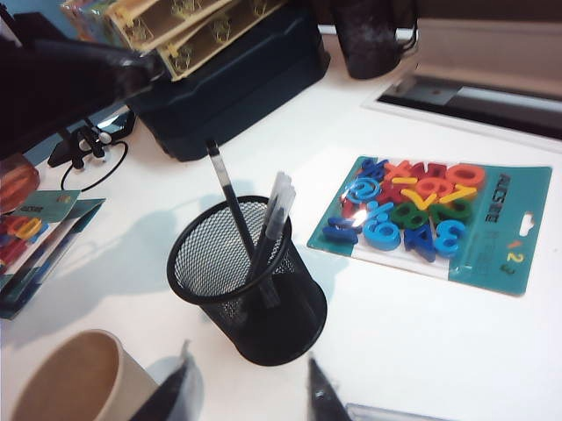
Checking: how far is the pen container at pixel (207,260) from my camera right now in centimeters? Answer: Around 30.3 centimeters.
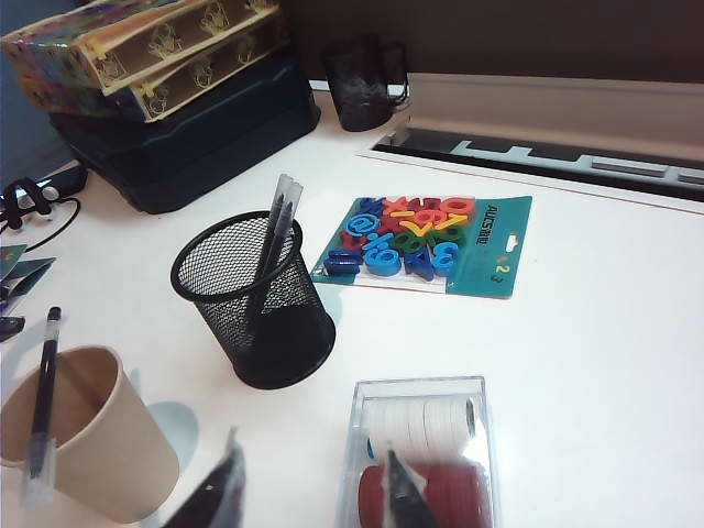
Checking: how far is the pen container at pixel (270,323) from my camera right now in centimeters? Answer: Around 33.0 centimeters.
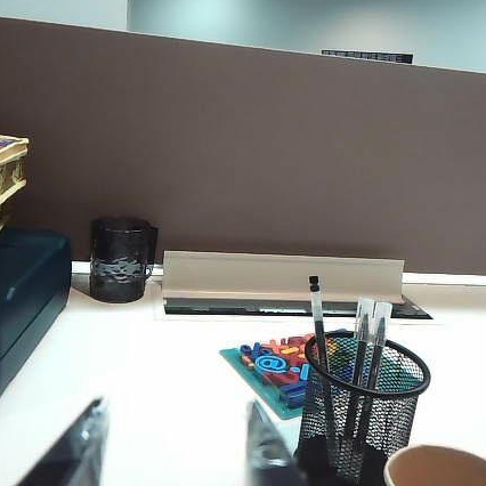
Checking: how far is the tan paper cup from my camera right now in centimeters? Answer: Around 29.8 centimeters.
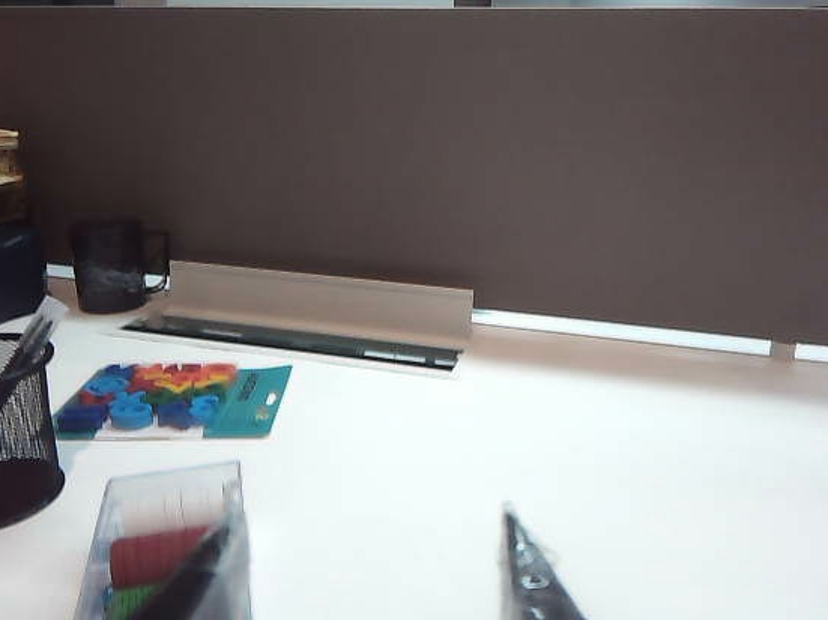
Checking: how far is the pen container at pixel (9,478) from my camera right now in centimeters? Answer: Around 42.0 centimeters.
